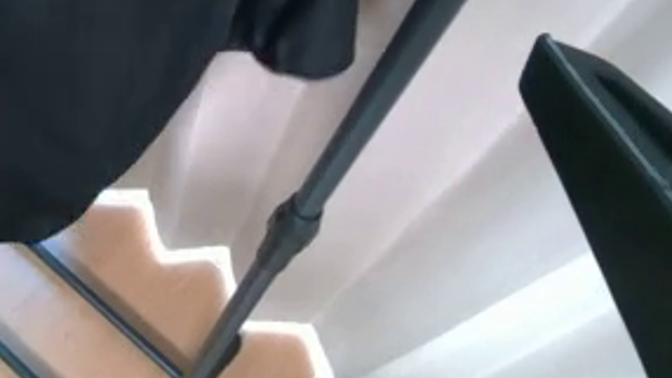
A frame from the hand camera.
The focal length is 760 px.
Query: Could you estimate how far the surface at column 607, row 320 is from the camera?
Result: 84 centimetres
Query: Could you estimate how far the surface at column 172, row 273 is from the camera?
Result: 132 centimetres
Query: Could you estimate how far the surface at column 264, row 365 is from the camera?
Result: 132 centimetres
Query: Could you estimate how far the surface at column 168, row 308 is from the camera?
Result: 129 centimetres
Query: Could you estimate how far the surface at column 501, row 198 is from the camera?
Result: 84 centimetres
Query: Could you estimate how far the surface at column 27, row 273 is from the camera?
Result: 123 centimetres
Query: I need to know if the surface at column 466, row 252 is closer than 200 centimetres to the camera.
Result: Yes
